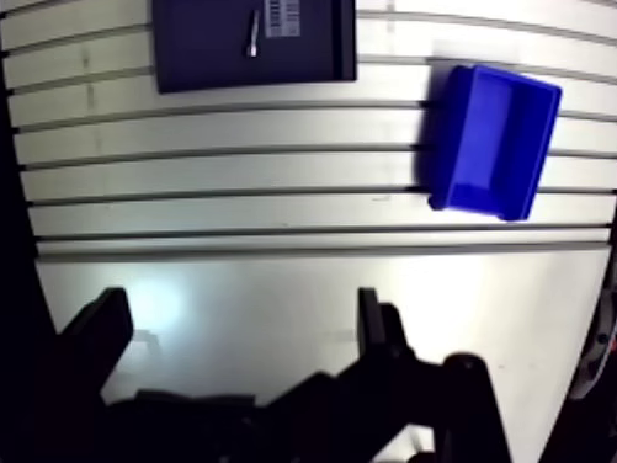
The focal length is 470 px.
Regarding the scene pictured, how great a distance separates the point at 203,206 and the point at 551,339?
1.712 ft

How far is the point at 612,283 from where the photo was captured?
0.58 meters

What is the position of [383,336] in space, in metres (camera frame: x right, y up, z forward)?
(0.021, -0.030, 0.131)

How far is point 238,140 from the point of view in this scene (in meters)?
0.52

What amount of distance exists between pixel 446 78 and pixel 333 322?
333mm

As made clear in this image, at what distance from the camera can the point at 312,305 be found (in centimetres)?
59.3

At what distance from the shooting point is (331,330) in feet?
2.01

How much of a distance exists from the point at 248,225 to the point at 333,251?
4.20 inches

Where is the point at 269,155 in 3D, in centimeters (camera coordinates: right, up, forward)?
(-4.4, 8.5, 52.8)

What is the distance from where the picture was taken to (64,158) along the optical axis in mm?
523

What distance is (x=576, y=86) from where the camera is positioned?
488 millimetres

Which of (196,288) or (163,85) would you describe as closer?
(163,85)

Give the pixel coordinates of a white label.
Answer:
[283,15]

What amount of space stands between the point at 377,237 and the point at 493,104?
212 mm

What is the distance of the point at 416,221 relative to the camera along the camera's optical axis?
55.9 centimetres

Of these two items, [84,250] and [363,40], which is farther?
[84,250]

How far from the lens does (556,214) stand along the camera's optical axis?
1.820 ft

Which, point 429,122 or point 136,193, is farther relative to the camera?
point 136,193
